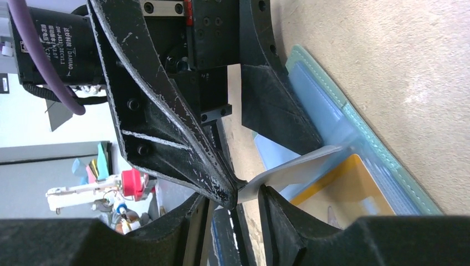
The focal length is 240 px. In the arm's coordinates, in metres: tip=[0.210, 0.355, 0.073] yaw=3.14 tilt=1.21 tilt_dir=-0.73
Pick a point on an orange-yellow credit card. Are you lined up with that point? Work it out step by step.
Orange-yellow credit card: pixel (343, 198)
Where the gripper would land if lowered straight down: (303, 183)
Offset right in the picture ≈ 0.027 m
Offset up in the picture ≈ -0.005 m
Picture right, in the arm's axes = (cos(yaw), sin(yaw)) = (cos(3.14), sin(3.14)) = (-1.000, 0.002)
Picture up, in the arm's axes = (-sin(yaw), cos(yaw)) = (-0.002, -1.000)
Move = offset right * picture right + offset up * picture up = 0.027 * (-1.000, 0.002) + (-0.005) * (-0.002, -1.000) = (-0.027, 0.005) m
Target = tip + move = (0.210, 0.355) + (-0.027, 0.005) = (0.183, 0.360) m
Distance to move = sqrt((-0.027)^2 + 0.005^2) = 0.027 m
Lined up (within 0.02 m)? 0.027 >= 0.02, so no
